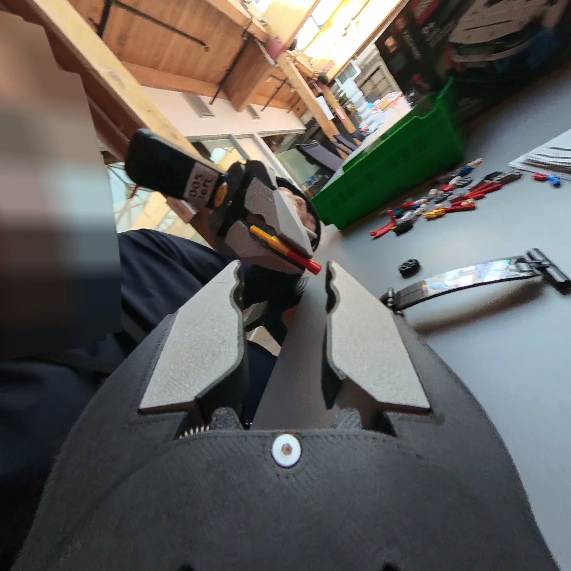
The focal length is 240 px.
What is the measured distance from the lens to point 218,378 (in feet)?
0.222

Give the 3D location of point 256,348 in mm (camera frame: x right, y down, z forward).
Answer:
(-51, 113, 428)

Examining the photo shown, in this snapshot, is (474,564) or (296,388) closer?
(474,564)

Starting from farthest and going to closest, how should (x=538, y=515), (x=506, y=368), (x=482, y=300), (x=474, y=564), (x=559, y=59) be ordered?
(x=559, y=59)
(x=482, y=300)
(x=506, y=368)
(x=538, y=515)
(x=474, y=564)

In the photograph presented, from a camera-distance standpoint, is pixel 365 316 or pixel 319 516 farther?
pixel 365 316

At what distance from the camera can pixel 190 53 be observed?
353.3cm

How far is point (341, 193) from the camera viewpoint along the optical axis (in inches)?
20.00

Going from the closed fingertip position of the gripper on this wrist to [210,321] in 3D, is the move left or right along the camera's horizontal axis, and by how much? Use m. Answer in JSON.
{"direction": "left", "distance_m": 0.027}

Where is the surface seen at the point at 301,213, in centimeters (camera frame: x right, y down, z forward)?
(1.7, -7.7, 25.7)

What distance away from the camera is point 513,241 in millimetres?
190

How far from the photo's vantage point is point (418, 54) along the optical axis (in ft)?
1.622

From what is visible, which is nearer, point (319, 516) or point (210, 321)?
point (319, 516)

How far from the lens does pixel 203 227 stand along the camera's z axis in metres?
1.008

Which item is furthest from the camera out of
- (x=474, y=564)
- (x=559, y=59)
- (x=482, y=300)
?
(x=559, y=59)

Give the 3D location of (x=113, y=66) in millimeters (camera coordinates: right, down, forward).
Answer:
(-636, -808, 884)

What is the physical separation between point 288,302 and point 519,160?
368 mm

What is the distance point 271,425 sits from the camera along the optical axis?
0.222m

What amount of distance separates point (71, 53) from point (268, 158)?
4.587 m

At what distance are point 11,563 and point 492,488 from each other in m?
0.341

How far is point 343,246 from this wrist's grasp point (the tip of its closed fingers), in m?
0.345

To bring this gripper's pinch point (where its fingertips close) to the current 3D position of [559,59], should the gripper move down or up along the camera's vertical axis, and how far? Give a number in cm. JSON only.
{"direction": "up", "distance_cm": 36.1}

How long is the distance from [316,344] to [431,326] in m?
0.124

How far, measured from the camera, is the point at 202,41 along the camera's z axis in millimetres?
3466

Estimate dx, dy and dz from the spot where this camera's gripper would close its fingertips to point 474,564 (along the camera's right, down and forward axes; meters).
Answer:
(0.030, 0.057, -0.116)

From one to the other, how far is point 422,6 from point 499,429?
2.280 ft

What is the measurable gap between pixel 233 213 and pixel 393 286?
0.181 meters

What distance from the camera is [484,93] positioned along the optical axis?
1.580ft
